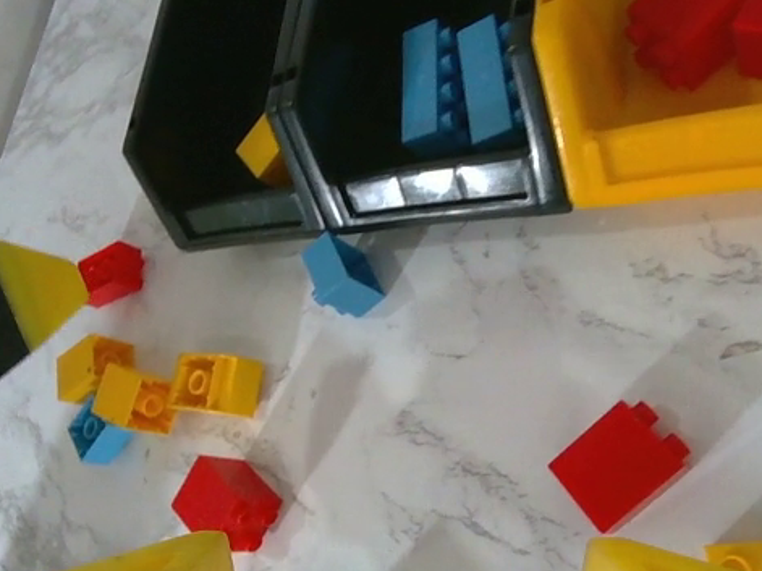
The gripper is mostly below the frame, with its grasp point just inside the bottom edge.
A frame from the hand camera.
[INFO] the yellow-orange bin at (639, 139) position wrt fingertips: 81mm to the right, 37mm up and 161mm forward
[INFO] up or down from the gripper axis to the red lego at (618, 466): down
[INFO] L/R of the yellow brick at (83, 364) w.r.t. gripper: left
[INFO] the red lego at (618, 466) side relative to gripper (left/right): right
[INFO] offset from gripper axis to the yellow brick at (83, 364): 208mm to the left and 121mm down
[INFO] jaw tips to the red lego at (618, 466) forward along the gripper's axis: 117mm
